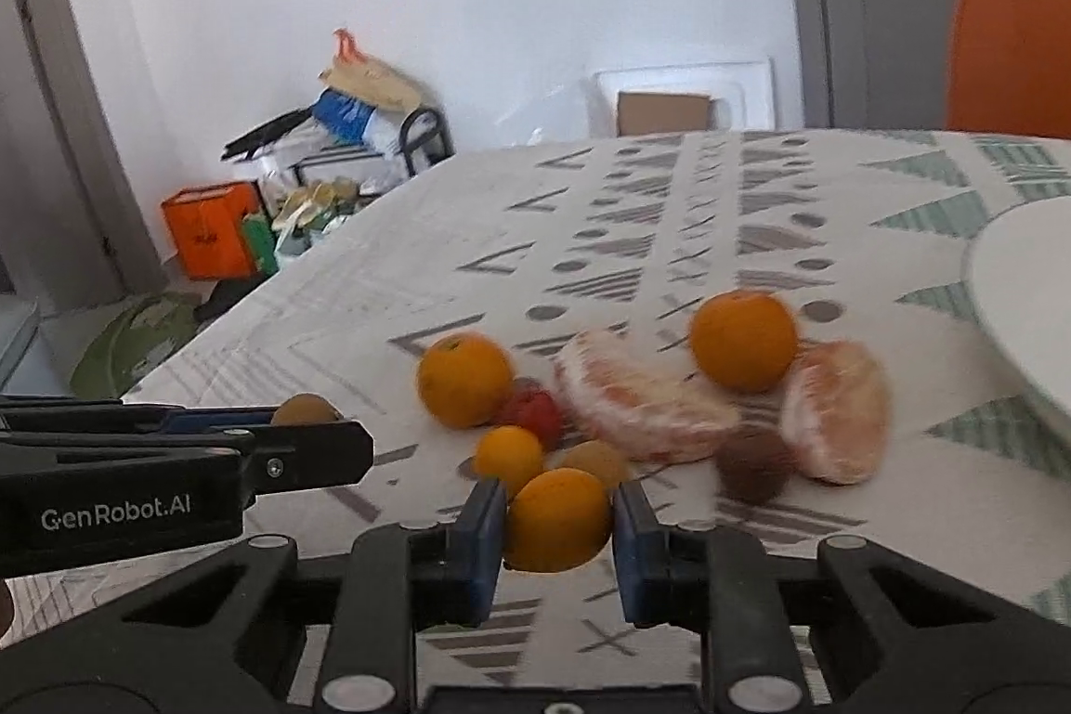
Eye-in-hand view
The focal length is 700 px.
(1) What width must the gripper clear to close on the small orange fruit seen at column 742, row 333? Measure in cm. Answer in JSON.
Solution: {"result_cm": 4.0}
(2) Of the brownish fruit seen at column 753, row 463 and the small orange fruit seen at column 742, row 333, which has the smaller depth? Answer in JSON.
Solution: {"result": "brownish fruit"}
